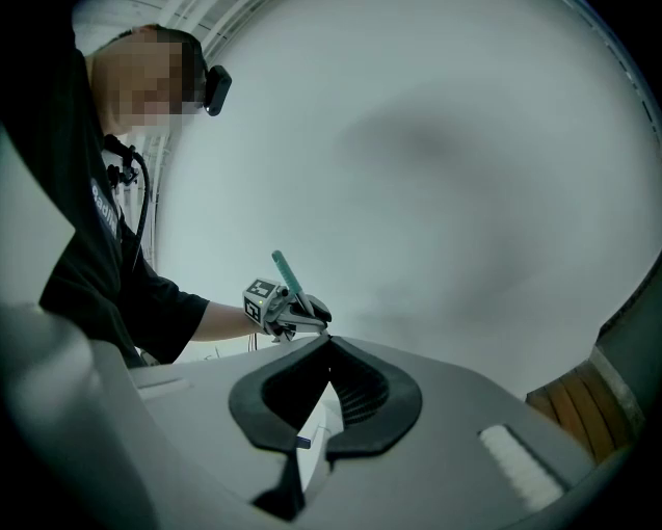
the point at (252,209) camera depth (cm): 55.7
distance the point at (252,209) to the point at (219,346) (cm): 135.2
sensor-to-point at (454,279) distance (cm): 33.3
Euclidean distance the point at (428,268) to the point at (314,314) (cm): 29.8
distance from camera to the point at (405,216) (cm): 35.0
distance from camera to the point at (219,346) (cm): 118.1
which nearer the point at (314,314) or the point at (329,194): point at (314,314)
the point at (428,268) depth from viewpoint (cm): 35.8
